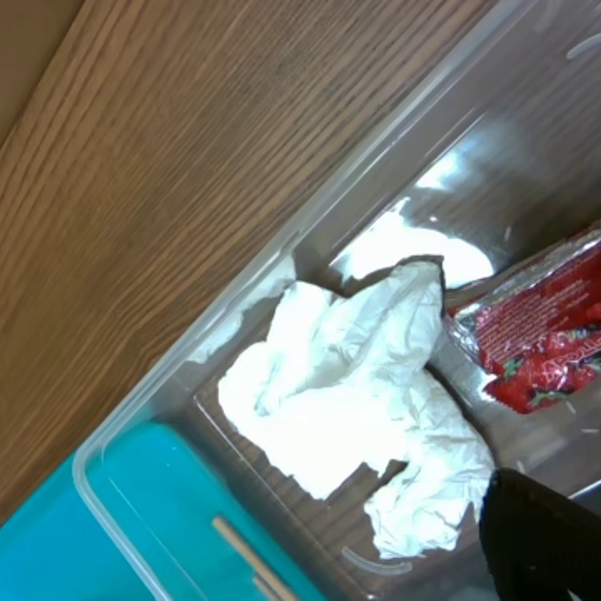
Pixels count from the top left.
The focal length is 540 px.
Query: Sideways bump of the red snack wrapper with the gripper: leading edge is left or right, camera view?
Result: right
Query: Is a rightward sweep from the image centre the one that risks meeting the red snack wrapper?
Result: yes
